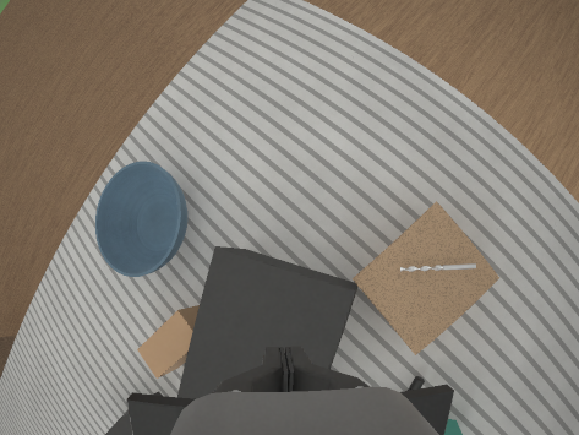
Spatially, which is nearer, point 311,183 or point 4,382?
point 311,183

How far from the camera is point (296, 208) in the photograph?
0.293 m

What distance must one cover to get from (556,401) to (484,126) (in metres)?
0.274

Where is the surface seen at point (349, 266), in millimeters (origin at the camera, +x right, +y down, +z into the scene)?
(52, 42, 275)

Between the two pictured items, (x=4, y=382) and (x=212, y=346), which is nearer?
(x=212, y=346)

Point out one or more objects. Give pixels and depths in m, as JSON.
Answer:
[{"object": "box", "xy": [261, 316], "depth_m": 0.223}, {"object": "block", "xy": [170, 342], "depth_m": 0.266}, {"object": "bowl", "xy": [141, 219], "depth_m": 0.331}]

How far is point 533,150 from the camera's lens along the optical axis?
2.713 ft

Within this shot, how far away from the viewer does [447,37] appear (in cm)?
93.7

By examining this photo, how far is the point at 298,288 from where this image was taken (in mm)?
219

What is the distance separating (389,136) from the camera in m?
0.280

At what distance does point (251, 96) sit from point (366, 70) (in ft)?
0.393

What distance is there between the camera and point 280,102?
311mm

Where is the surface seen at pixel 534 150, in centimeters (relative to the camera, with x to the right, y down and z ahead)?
(78.6, -22.1, 82.6)

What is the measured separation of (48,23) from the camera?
1645 mm

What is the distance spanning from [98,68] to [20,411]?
157.3cm

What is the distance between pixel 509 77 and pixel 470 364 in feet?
3.468

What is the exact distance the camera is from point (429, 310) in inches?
8.39
